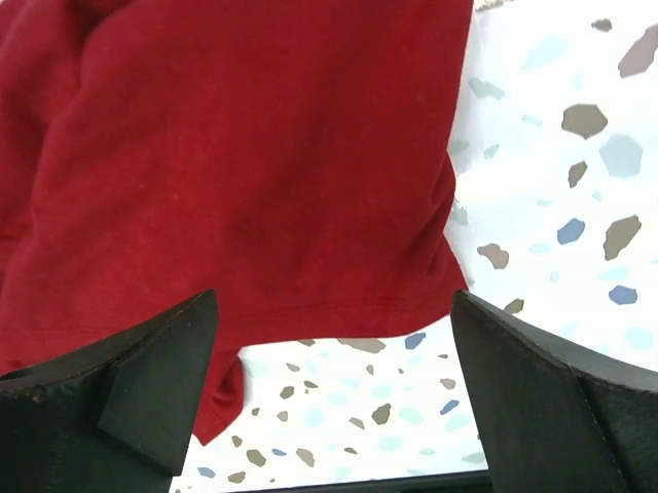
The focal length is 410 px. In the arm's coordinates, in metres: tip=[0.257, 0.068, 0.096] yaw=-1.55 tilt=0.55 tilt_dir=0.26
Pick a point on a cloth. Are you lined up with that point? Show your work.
Cloth: pixel (245, 151)
Where the gripper would land: (354, 241)
Gap right in the picture ≈ -0.049 m
Gap up in the picture ≈ 0.048 m
Picture right, in the arm's axes = (cos(yaw), sin(yaw)) = (cos(-1.55), sin(-1.55)) = (0.021, -1.000)
Picture up, in the arm's axes = (-sin(yaw), cos(yaw)) = (1.000, 0.021)
Move = gap right × picture right + gap up × picture up = -0.049 × (0.021, -1.000) + 0.048 × (1.000, 0.021) = (0.047, 0.050) m
Goal = tip + move = (0.257, 0.068) + (0.047, 0.050) = (0.304, 0.118) m
Distance to move = √(0.047² + 0.050²) = 0.069 m
Lined up (within 0.02 m)? 0.069 ≥ 0.02, so no
